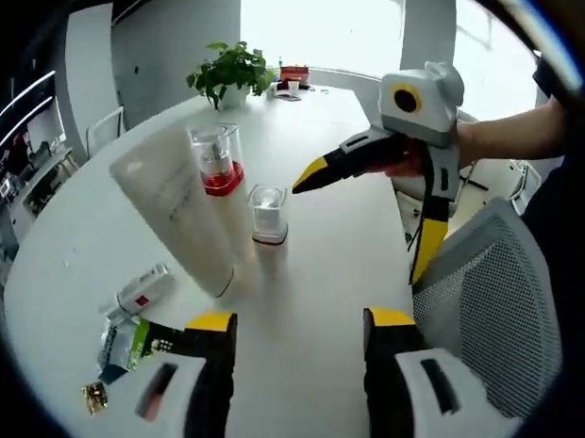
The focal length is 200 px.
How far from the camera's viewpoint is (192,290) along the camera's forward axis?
211mm

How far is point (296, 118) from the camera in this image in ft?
2.178

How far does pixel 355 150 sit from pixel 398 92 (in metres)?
0.079

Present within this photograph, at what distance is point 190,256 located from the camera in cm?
12.7

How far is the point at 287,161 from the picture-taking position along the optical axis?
42.5 centimetres

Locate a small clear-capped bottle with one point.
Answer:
(268,217)

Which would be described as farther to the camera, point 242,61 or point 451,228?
point 451,228

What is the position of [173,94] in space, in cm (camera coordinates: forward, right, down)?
(201.9, -167.8, -175.7)

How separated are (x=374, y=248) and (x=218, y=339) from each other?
245 millimetres

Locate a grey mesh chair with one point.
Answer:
(496, 306)

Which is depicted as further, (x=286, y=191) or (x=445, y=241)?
(x=286, y=191)

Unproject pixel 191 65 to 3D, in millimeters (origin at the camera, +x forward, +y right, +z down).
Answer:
(1730, -1301, -1979)

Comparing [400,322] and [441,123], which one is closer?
[400,322]

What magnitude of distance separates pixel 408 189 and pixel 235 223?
1.172 metres

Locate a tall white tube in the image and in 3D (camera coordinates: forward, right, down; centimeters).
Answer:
(180, 217), at (10.8, -6.8, -0.1)

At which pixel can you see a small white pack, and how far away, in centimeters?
(142, 289), 17.4 centimeters

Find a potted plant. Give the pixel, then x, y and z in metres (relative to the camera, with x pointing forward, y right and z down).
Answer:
(232, 71), at (0.616, -0.243, -0.601)

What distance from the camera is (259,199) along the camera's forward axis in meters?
0.149

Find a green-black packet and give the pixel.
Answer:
(128, 344)

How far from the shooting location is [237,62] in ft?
1.988

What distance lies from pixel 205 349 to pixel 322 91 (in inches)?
59.64

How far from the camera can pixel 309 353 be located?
169mm

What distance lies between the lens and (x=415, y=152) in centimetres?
17.4
